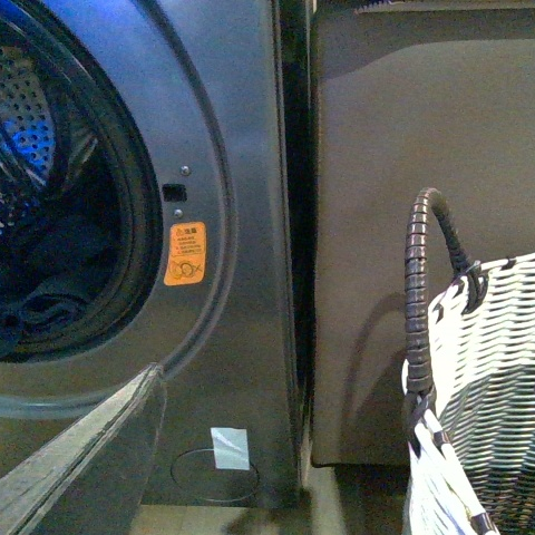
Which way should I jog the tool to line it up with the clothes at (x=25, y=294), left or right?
The answer is left.
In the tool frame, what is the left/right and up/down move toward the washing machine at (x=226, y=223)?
Go 7.3 centimetres to the left and 8.1 centimetres down.
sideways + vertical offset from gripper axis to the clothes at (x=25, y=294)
To line the gripper up with the clothes at (x=25, y=294) in its own frame, it should move 28.8 centimetres to the left and 17.0 centimetres down.
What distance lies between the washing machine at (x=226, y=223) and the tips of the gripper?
Estimated at 28.8 centimetres.
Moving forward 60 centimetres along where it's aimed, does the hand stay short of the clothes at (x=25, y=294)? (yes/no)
No
